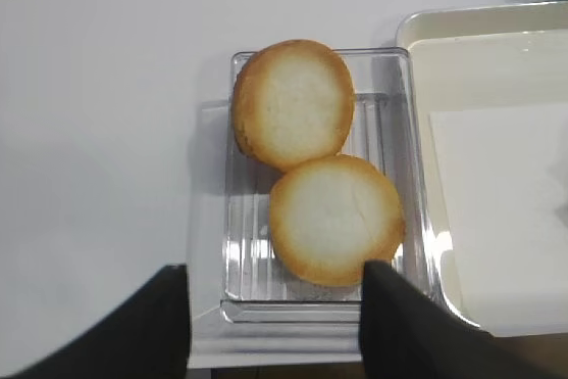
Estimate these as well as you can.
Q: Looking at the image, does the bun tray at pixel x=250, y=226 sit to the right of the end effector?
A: no
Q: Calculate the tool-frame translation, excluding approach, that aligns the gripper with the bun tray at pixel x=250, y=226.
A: left 0.5 inches / down 3.4 inches
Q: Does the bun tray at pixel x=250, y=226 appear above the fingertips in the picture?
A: yes
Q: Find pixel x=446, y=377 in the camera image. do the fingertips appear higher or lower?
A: higher
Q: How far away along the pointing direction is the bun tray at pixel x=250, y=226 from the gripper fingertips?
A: approx. 9.7 inches
